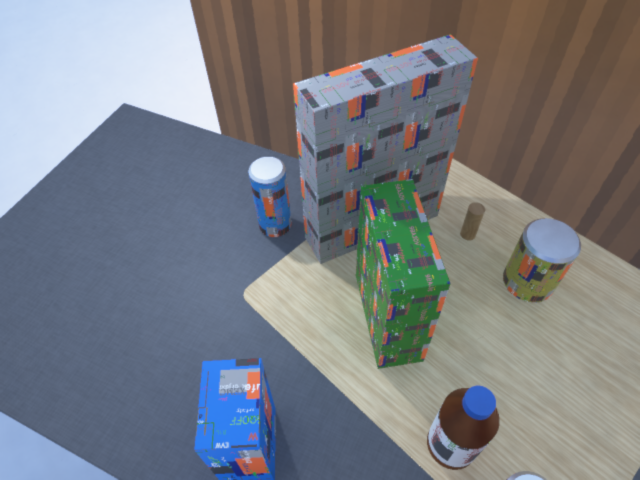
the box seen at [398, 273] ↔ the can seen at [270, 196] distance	27 centimetres
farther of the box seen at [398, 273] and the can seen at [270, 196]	the can
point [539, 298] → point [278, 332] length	37 centimetres
